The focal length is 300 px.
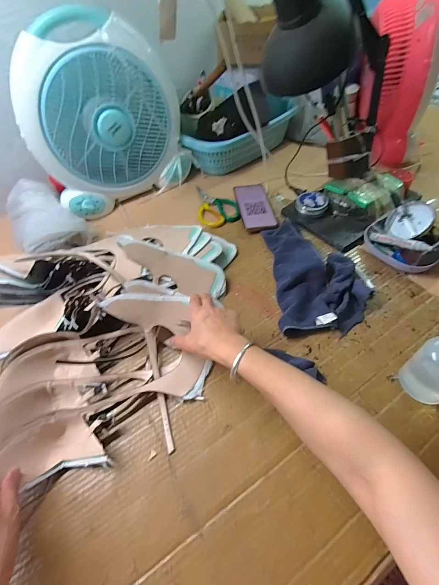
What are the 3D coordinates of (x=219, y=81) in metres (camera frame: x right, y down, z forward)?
(0.001, -0.609, 0.874)

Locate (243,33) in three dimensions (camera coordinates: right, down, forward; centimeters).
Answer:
(5.8, -61.5, 72.0)

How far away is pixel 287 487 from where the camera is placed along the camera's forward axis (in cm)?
38.6

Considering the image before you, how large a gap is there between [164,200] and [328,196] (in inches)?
16.42

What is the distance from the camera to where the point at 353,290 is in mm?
535

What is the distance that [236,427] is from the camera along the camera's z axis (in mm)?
436

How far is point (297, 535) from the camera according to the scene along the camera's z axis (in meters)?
0.355

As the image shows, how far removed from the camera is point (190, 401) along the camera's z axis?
1.523 feet

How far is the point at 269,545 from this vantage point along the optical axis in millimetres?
352

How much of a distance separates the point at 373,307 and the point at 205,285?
304 mm

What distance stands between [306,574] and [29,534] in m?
0.342

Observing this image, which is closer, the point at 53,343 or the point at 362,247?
the point at 53,343

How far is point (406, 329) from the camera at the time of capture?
0.502 metres

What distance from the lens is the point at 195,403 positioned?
46.2cm

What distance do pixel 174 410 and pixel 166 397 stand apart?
0.078 feet

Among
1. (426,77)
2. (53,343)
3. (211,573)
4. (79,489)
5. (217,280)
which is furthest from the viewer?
(426,77)

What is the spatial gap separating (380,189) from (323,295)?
31.1 cm

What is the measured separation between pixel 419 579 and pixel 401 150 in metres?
0.875

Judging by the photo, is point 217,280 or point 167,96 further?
point 167,96

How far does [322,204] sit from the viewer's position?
0.667 metres

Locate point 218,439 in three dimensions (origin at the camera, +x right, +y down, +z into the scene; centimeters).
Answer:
(-0.1, 20.9, 42.8)

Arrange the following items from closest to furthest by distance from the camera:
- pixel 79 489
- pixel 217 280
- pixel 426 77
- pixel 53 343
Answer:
pixel 79 489, pixel 53 343, pixel 217 280, pixel 426 77
